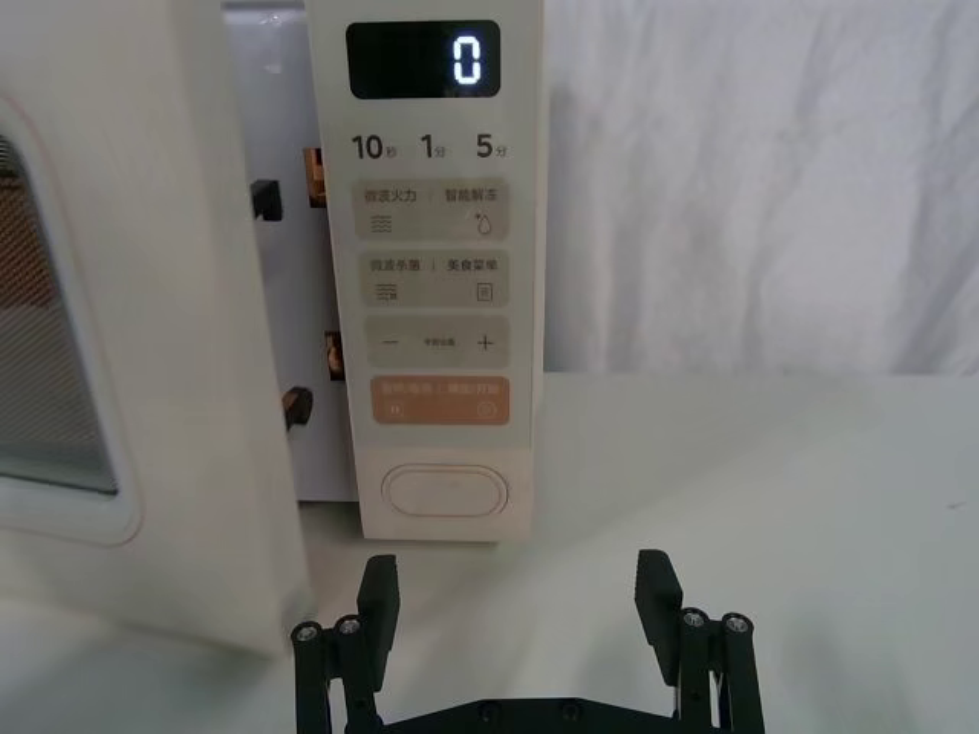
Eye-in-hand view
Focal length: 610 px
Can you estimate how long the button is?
approximately 5.8 centimetres
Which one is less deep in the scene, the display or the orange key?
the display
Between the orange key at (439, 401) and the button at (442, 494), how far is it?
approximately 4.8 centimetres
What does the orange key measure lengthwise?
approximately 5.9 centimetres
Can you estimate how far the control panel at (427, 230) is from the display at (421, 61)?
approximately 5.8 centimetres
